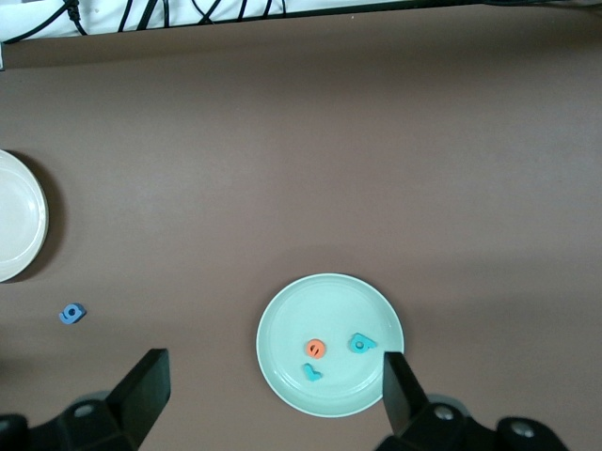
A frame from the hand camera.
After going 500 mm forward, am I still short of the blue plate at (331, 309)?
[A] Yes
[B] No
B
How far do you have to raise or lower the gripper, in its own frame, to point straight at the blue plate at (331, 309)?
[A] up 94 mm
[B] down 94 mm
B
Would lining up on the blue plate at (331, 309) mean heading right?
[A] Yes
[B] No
A
